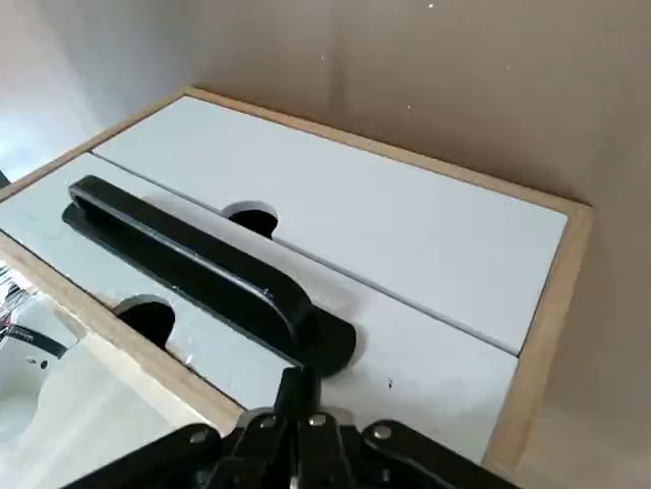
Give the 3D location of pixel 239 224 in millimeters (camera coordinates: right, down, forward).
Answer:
(-54, -13, 243)

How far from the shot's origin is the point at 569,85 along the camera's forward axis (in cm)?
19.3

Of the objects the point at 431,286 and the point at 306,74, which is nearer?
the point at 431,286

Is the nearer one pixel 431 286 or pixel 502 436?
pixel 502 436

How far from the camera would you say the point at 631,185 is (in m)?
0.207

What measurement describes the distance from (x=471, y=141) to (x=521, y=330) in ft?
0.401

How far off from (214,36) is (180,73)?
0.071 m

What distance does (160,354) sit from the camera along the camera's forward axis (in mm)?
179

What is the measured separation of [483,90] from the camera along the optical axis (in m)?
0.218

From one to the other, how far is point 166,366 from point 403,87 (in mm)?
205

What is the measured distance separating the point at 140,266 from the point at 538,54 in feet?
0.756

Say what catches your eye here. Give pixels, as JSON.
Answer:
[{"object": "handle", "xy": [193, 269]}]

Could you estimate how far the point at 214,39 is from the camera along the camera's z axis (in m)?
0.307

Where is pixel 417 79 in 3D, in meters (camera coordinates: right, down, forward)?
(0.054, -0.100, 0.235)

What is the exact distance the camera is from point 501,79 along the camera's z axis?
0.209 m

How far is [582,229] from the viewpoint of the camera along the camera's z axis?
0.218 metres

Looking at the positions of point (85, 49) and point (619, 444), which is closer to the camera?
point (619, 444)

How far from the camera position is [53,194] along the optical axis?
0.878ft
